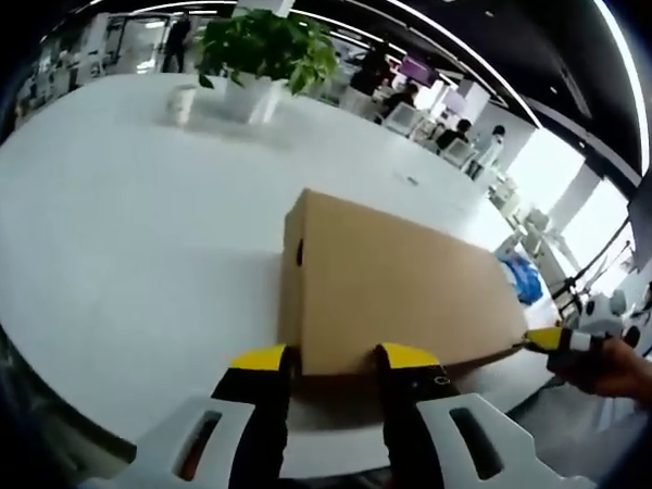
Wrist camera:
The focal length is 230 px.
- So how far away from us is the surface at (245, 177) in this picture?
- Estimated at 33.5 cm.
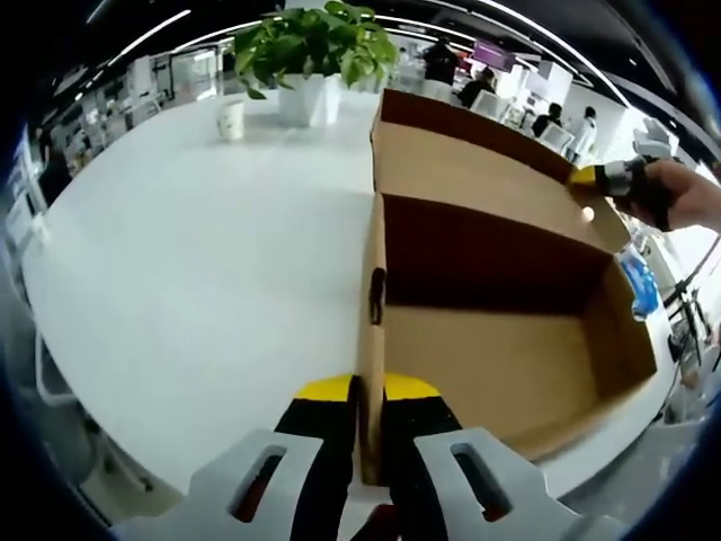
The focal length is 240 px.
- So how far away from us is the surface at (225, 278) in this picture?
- Estimated at 19.2 cm.
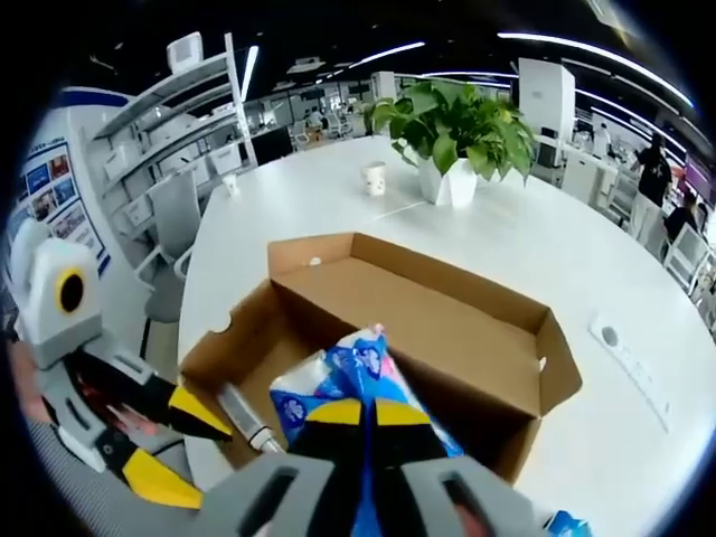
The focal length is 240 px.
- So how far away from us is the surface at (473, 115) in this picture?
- Estimated at 32.2 cm.
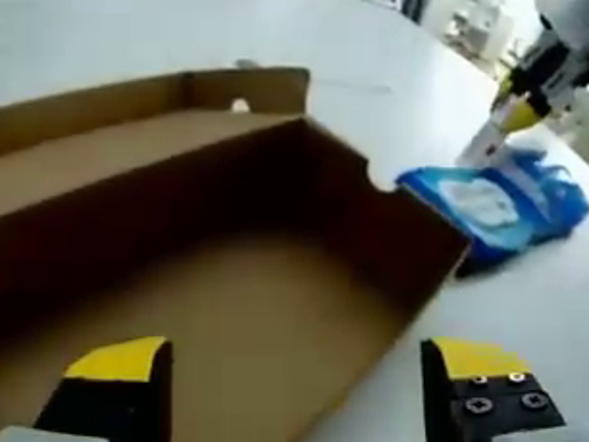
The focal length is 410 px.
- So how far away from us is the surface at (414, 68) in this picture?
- Estimated at 75.4 cm.
